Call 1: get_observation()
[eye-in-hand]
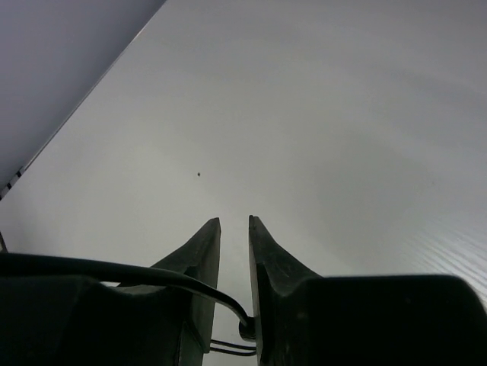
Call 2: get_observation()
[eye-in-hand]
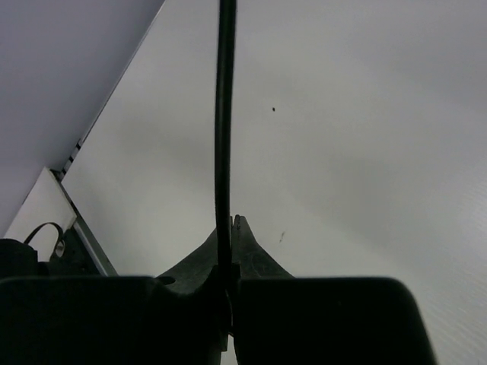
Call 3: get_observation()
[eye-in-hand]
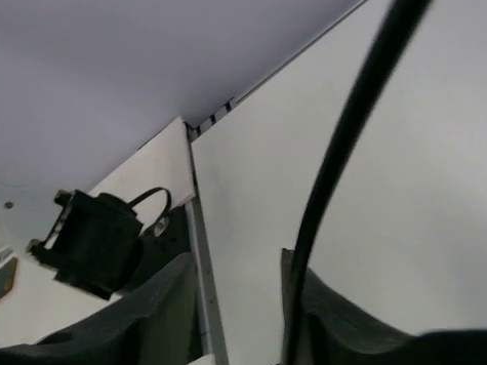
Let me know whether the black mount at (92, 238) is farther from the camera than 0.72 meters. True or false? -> False.
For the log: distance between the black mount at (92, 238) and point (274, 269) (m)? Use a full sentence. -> The distance separating the black mount at (92, 238) and point (274, 269) is roughly 0.159 meters.
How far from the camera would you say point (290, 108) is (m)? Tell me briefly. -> Point (290, 108) has a depth from the camera of 0.477 meters.
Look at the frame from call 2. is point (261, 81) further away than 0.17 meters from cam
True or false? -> True.
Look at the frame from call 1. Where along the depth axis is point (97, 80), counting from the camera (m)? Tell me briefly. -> The image puts point (97, 80) at a depth of 0.618 meters.
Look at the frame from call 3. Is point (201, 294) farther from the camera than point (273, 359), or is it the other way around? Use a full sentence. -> From the camera's viewpoint, the farther of point (201, 294) and point (273, 359) is point (201, 294).
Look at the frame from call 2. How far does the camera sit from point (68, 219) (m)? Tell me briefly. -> From the lens, point (68, 219) is about 0.505 meters away.
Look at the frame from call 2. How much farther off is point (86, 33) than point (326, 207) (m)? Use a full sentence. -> Seen from the camera, point (86, 33) lies further off than point (326, 207) by about 0.255 meters.
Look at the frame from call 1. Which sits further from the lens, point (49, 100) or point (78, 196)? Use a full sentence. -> From the camera's viewpoint, the farther of point (78, 196) and point (49, 100) is point (49, 100).
